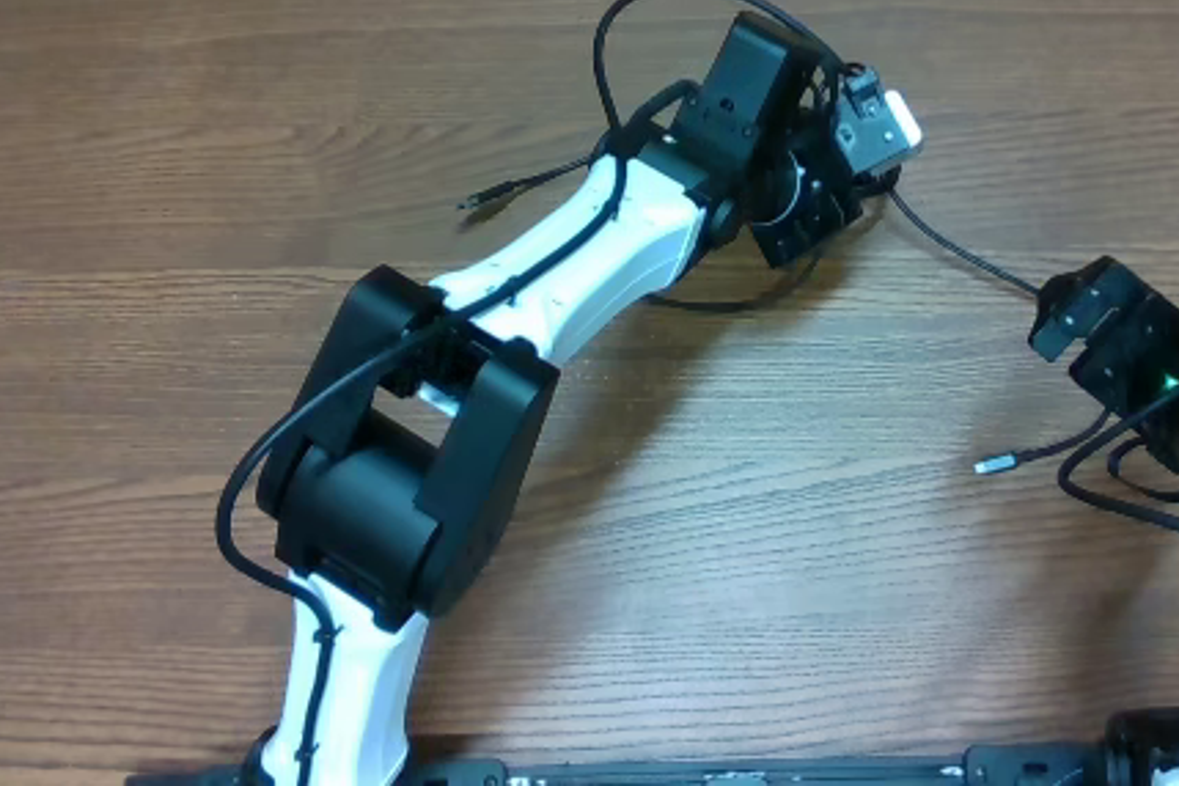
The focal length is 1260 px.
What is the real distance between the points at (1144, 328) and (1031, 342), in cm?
6.1
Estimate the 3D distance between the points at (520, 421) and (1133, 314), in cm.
37.2
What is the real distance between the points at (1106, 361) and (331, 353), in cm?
42.2
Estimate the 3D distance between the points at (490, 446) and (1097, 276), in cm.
38.1
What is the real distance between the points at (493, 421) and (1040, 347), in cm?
36.2
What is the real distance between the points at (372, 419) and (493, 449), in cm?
7.3
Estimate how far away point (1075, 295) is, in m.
0.704
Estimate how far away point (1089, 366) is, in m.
0.694
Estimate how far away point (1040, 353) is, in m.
0.719
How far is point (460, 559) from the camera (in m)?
0.507
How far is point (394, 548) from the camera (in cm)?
50.7
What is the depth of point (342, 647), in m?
0.563
